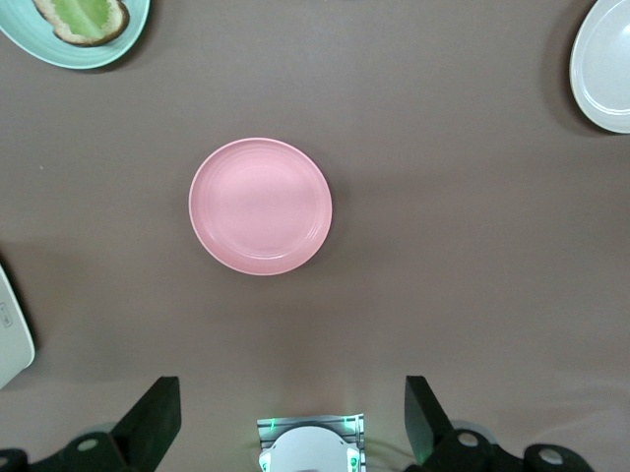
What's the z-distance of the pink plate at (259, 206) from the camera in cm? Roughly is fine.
55

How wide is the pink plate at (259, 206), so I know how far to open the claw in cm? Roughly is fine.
20

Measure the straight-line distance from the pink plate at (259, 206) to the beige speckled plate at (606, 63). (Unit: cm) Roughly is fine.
49

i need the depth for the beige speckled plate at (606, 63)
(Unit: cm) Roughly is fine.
49

